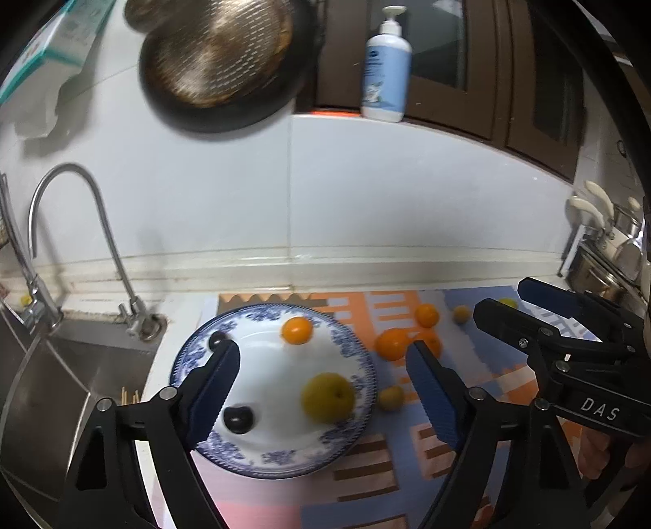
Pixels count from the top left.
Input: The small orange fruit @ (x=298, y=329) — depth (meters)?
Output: About 0.276 meters
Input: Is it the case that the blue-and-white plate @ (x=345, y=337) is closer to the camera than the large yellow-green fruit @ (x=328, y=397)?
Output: No
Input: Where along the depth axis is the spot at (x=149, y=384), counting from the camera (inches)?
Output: About 8.5 inches
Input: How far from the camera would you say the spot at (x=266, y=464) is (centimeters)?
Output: About 16.1 centimeters
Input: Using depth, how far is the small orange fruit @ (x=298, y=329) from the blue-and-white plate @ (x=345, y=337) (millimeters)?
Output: About 57 millimeters
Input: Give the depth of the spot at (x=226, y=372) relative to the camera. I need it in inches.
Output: About 3.7 inches
